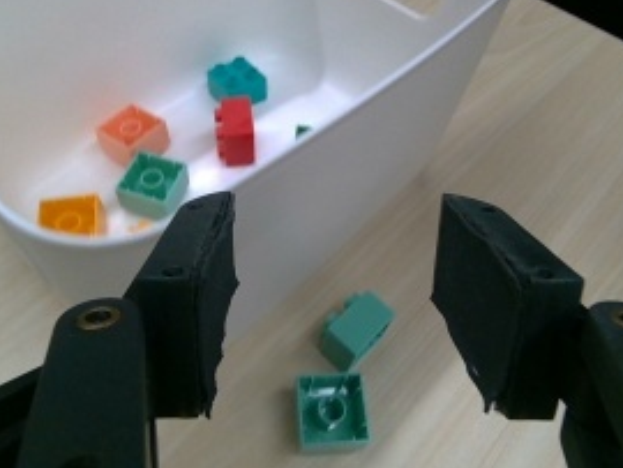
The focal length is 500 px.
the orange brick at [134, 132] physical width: 4.3 cm
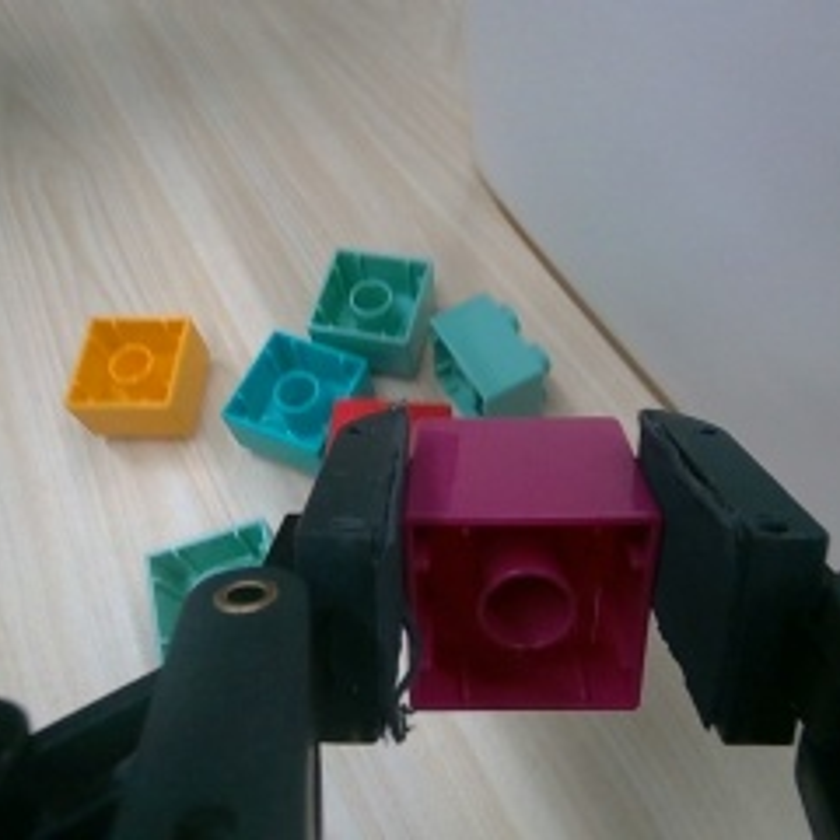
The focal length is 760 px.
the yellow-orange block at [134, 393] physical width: 3.7 cm
